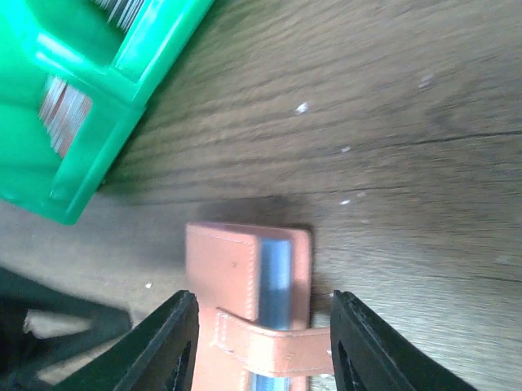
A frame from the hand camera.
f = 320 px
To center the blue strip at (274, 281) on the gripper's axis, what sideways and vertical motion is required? Right 0.5 centimetres, down 3.8 centimetres.
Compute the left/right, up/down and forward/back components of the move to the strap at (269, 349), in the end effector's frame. Right 0.3 centimetres, down 5.2 centimetres, forward 2.8 centimetres.
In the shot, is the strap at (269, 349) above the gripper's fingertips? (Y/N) N.
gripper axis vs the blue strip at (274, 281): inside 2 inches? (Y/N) Y.
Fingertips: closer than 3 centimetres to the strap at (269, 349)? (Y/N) N.
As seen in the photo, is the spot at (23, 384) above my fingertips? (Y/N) N.
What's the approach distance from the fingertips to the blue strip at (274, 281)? 5.8 centimetres.
